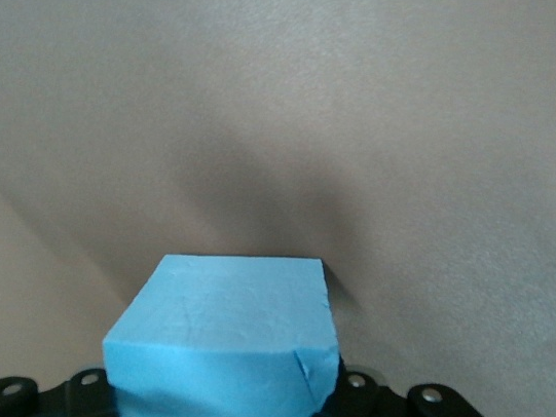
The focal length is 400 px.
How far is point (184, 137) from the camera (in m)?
0.158
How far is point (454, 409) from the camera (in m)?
0.101
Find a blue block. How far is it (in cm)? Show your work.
Position in the image: (221, 355)
Endpoints: (104, 352), (338, 352)
Span in the image = 338 - 104 = 234 px
Actual span ≈ 6.2 cm
Distance = focal length · actual span / span in the image = 400 · 6.2 / 234 = 10.6 cm
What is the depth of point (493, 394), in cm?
16.0
